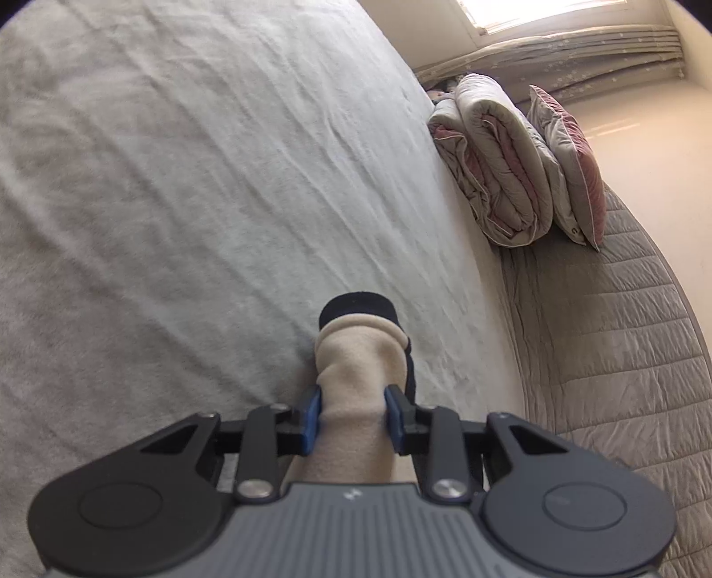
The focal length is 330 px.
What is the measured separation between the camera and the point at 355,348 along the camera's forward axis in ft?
0.484

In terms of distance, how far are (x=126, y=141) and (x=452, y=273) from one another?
0.490m

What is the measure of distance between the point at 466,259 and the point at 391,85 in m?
0.459

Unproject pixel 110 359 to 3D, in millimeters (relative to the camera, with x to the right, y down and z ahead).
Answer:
(-93, 18, 103)

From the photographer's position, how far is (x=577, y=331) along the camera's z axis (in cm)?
81.4

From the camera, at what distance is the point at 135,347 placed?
114 millimetres

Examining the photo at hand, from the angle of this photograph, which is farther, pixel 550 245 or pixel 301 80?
pixel 550 245

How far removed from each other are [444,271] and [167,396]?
445 mm

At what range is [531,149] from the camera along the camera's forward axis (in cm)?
77.7

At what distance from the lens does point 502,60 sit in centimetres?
152.1

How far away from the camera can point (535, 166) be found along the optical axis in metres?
0.805

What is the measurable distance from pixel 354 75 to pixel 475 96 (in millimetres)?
532

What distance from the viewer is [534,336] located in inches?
33.99

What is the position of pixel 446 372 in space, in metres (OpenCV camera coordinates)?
(0.117, 0.073, 0.396)

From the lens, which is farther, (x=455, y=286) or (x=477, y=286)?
(x=477, y=286)

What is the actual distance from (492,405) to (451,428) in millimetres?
514

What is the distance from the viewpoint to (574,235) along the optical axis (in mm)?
969

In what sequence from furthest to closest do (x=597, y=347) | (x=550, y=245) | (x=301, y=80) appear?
(x=550, y=245), (x=597, y=347), (x=301, y=80)

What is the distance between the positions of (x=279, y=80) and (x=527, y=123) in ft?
3.722

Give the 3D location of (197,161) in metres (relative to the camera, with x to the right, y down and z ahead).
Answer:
(-0.089, -0.088, 0.164)

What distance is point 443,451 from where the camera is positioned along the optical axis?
7.5 centimetres

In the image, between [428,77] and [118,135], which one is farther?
[428,77]

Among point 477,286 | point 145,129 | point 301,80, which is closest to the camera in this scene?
point 145,129
